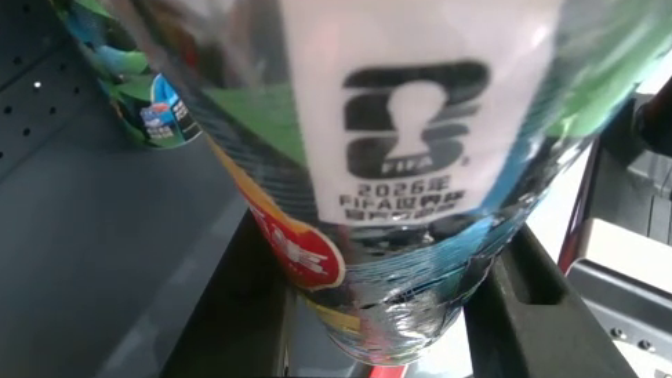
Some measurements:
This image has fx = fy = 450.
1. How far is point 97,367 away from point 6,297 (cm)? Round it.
8 cm
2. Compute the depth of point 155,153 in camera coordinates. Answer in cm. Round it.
34 cm
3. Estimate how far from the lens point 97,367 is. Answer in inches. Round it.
10 in
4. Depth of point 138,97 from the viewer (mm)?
302 mm
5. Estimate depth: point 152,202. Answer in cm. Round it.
32 cm
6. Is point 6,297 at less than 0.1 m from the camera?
No
